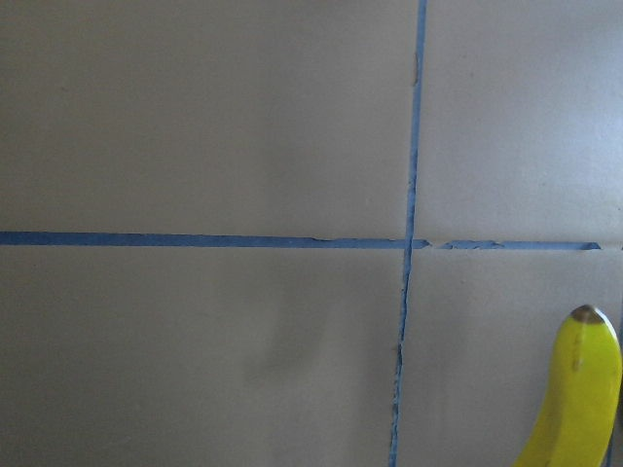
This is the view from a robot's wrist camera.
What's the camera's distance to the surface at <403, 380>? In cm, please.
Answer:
roughly 48.7 cm
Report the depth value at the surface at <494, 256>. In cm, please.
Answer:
roughly 53.4 cm
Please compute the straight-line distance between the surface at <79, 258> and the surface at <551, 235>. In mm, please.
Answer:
roughly 533 mm
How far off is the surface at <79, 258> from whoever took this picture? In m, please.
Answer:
roughly 0.345 m
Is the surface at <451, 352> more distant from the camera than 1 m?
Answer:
nope
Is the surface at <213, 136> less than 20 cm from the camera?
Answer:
nope
